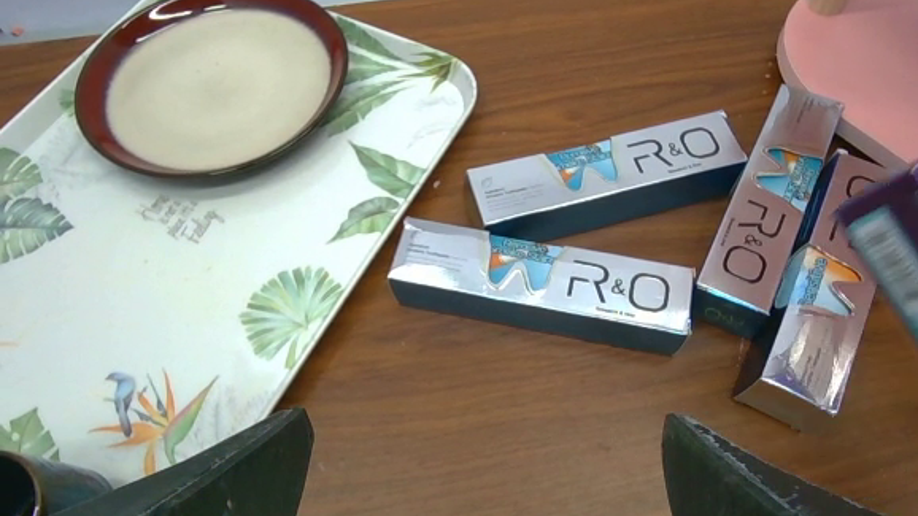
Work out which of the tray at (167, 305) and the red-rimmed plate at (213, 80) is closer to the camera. tray
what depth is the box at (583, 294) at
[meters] 0.375
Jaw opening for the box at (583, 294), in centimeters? 5.3
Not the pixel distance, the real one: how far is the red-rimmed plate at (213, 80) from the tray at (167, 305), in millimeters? 192
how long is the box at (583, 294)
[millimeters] 183
